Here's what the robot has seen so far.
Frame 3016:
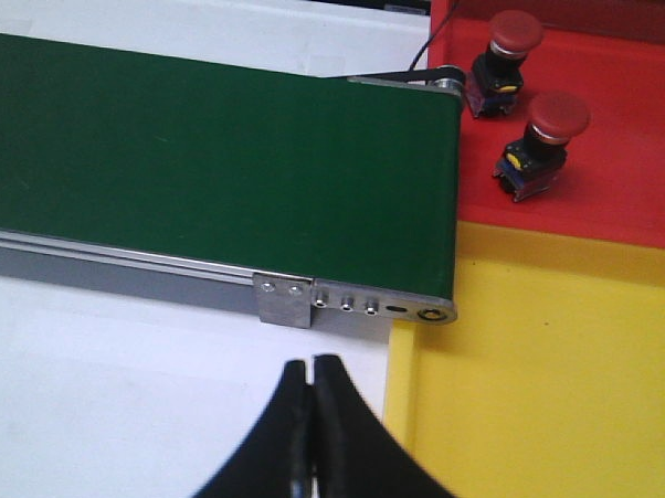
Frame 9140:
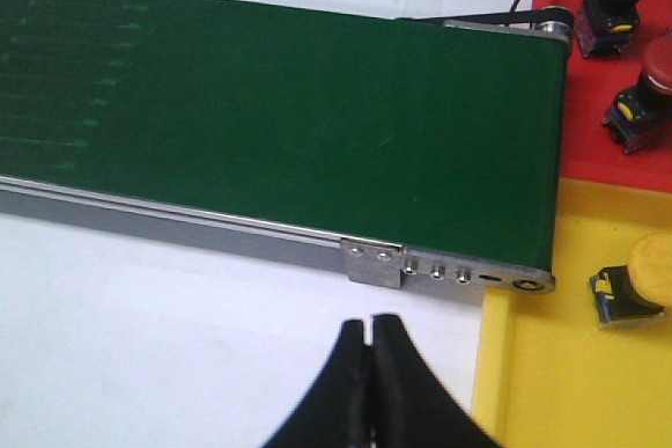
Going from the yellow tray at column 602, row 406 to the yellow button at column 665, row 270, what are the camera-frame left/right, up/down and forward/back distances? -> Right 0.5 inches, up 3.3 inches, back 1.8 inches
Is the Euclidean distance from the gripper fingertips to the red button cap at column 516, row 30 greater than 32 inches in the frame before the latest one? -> No
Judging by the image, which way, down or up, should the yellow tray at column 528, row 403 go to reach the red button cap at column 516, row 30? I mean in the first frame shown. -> Up
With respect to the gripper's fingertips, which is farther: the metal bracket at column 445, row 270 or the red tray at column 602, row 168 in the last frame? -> The red tray
